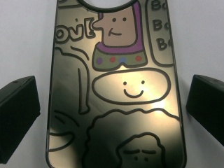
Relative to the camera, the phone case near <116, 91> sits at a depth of 3.6 in.
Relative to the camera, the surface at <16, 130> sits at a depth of 2.3 in.
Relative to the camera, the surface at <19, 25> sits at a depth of 4.8 in.
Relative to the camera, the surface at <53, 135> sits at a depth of 3.4 in.
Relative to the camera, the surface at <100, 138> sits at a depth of 3.4 in.
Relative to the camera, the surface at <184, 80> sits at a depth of 4.1 in.
